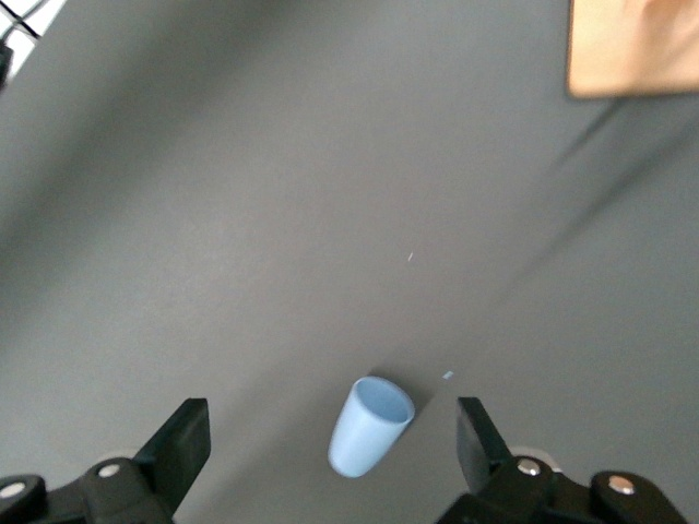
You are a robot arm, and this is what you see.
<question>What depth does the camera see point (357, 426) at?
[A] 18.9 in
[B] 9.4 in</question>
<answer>[A]</answer>
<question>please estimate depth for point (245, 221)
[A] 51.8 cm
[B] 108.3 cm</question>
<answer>[A]</answer>
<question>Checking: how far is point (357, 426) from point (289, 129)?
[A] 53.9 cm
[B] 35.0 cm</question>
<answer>[B]</answer>
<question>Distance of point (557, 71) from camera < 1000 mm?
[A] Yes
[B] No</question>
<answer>[A]</answer>
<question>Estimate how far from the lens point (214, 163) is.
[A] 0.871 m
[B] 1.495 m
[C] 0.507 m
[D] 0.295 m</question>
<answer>[C]</answer>
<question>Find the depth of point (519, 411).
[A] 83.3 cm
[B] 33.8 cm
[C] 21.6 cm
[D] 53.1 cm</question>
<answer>[D]</answer>
